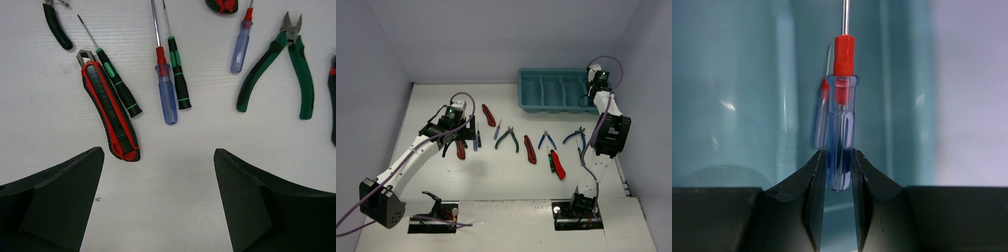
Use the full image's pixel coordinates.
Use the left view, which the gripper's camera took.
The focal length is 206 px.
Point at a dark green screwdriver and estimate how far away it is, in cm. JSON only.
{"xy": [119, 86], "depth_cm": 26.7}
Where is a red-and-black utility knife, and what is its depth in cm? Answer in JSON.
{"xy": [109, 113], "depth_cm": 27.1}
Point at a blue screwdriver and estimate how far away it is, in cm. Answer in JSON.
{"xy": [167, 92], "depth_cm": 27.4}
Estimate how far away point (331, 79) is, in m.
0.30
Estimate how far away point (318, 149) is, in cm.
32.8
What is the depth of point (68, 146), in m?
0.28
